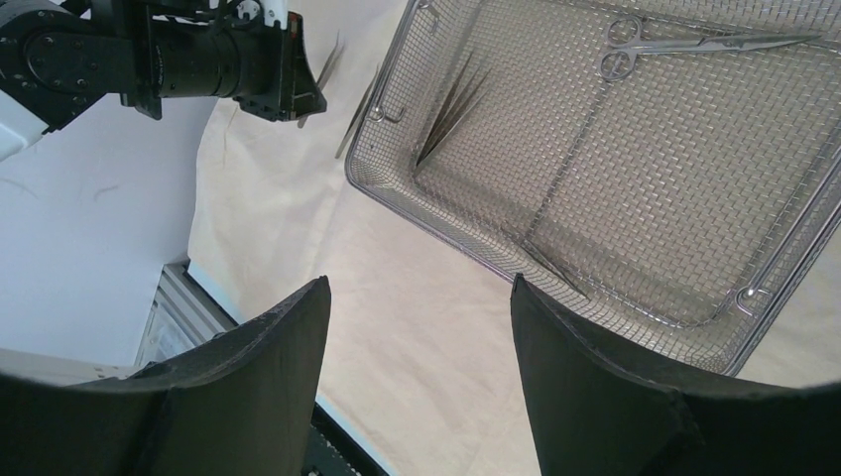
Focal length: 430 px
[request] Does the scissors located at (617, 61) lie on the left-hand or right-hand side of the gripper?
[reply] right
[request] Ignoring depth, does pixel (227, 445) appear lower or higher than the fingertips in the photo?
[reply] lower
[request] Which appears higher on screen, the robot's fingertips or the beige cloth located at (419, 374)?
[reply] the robot's fingertips
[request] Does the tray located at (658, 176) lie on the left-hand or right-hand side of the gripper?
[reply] right
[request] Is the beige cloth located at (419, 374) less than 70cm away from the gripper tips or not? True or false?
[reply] true
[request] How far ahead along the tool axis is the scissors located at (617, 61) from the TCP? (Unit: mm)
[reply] 249
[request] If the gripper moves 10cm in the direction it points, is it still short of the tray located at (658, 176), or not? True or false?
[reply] true
